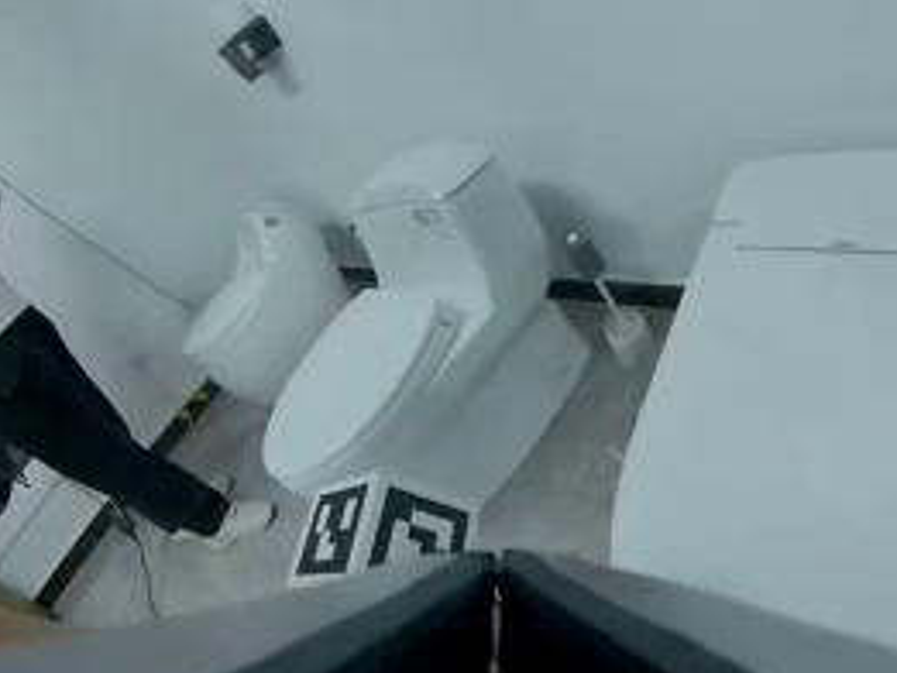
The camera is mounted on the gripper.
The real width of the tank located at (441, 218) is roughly twenty-eight centimetres.
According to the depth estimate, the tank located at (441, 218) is ninety-seven centimetres from the camera.
